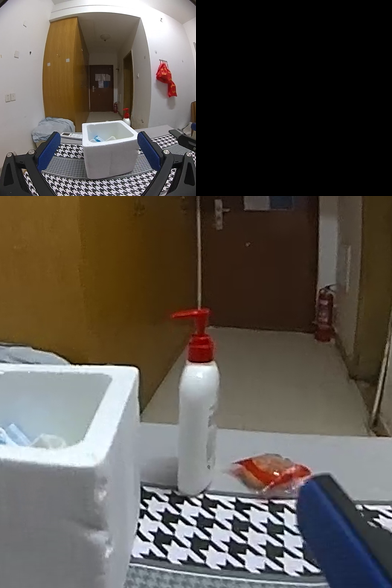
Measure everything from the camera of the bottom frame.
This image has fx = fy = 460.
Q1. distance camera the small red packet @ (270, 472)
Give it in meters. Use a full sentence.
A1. The camera is separated from the small red packet @ (270, 472) by 0.504m.

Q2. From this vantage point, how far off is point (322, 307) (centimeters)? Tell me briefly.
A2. The distance from the camera to point (322, 307) is 368.5cm.

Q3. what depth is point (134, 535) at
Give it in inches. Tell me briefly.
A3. Point (134, 535) lies at roughly 16.5in from the camera.

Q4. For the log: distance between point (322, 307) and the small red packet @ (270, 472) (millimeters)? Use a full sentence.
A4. The actual distance between point (322, 307) and the small red packet @ (270, 472) is close to 3418mm.

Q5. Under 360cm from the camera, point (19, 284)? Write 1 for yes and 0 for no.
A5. 1

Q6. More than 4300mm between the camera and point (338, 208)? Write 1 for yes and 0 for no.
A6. 0

